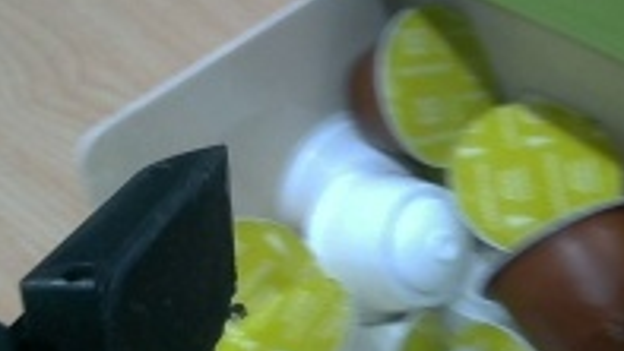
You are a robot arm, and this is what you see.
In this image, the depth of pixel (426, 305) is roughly 20.7 cm.
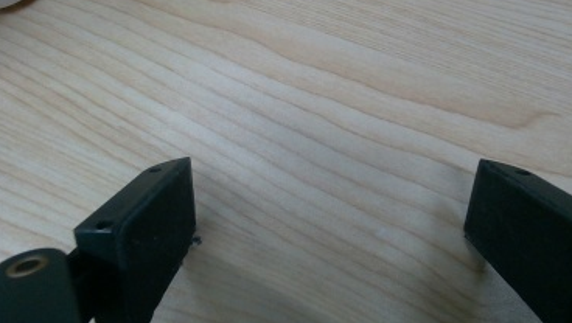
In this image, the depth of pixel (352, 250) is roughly 9.8 cm.
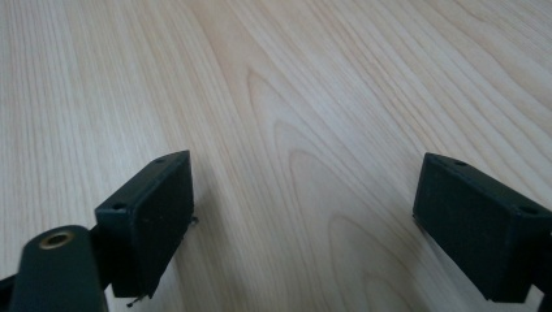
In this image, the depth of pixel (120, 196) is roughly 6.5 cm.
